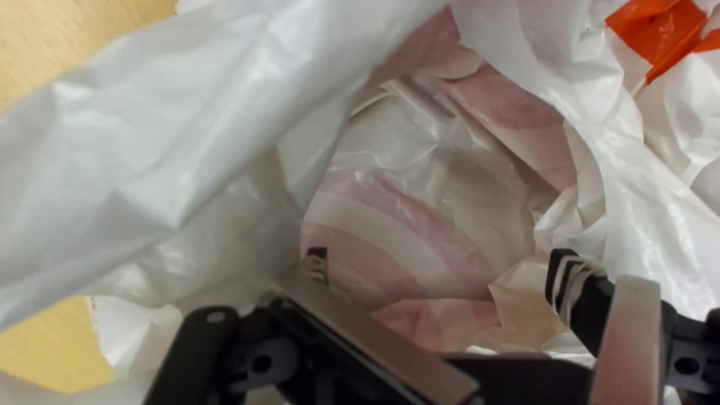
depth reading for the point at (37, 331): 29.0 centimeters
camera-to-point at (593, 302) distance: 13.2 centimeters
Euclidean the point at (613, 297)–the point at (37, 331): 35.0 centimeters
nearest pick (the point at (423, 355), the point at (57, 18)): the point at (423, 355)
